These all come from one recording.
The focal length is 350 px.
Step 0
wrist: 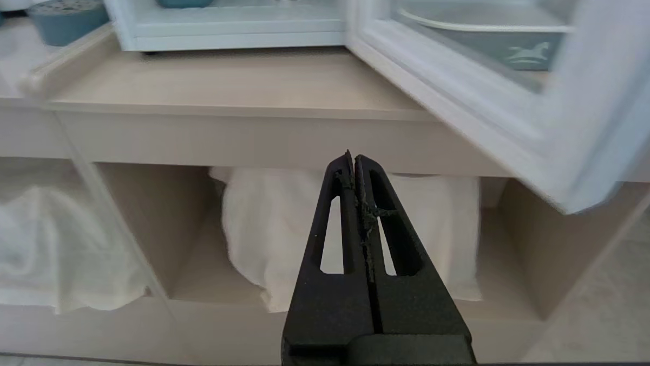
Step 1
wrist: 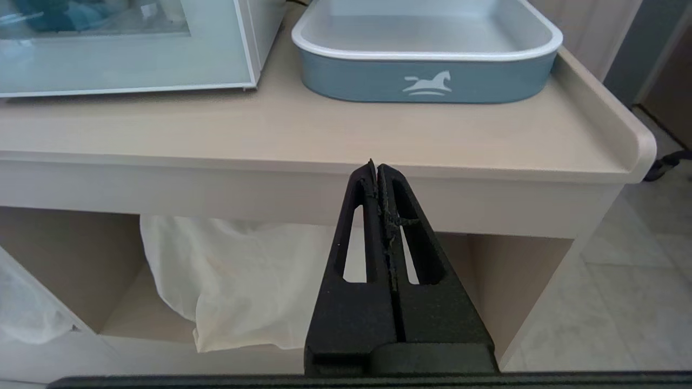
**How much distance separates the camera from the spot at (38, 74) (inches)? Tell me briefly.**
Estimated at 17.0 inches.

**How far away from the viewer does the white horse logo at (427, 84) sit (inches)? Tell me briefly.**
Its depth is about 16.2 inches.

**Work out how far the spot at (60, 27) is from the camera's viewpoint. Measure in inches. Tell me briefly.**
Close to 16.2 inches.

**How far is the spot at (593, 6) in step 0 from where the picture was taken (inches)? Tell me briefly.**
That's 8.3 inches.

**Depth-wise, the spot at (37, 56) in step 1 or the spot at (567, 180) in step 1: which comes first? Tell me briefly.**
Closer: the spot at (567, 180) in step 1

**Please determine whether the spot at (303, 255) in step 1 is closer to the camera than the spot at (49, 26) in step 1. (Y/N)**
N

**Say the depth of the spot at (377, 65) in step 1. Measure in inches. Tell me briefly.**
The spot at (377, 65) in step 1 sits about 15.9 inches away.

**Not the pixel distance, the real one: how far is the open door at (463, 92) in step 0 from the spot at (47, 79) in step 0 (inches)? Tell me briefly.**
They're about 19.8 inches apart.

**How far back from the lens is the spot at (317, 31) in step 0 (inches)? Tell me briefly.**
Approximately 20.9 inches.

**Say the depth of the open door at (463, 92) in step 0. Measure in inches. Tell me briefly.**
That's 12.8 inches.

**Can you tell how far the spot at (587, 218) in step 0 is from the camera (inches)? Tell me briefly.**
I'd estimate 24.1 inches.

